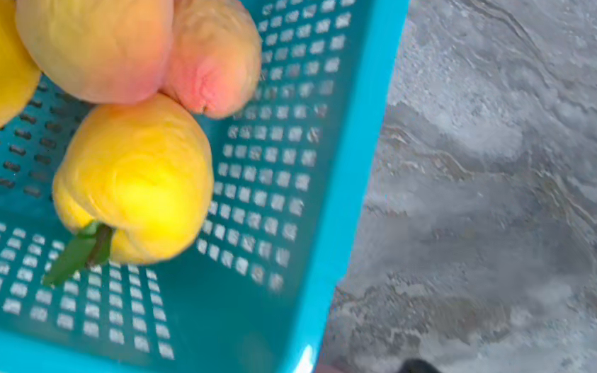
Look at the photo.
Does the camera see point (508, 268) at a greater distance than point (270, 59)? yes
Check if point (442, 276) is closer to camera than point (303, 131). no
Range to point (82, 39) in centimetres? about 16.3 centimetres
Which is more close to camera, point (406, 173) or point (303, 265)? point (303, 265)
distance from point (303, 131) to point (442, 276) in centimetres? about 17.6 centimetres
